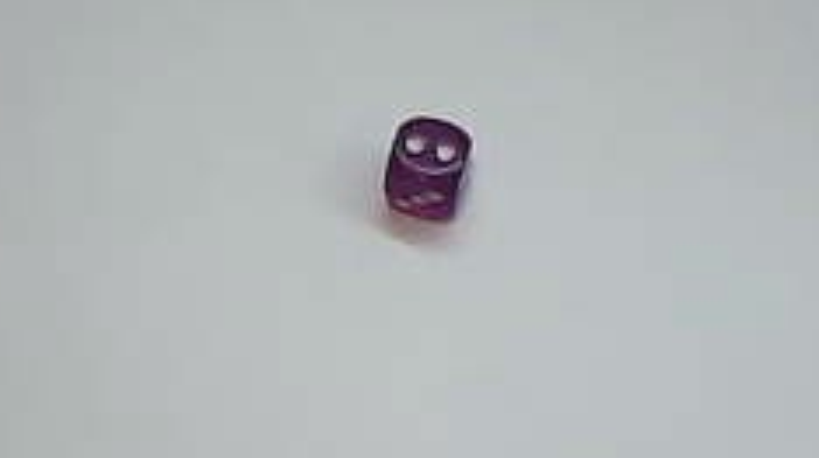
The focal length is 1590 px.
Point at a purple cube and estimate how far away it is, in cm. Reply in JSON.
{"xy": [435, 166], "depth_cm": 24.9}
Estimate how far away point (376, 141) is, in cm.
26.4
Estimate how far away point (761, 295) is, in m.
0.256
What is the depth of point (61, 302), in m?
0.253
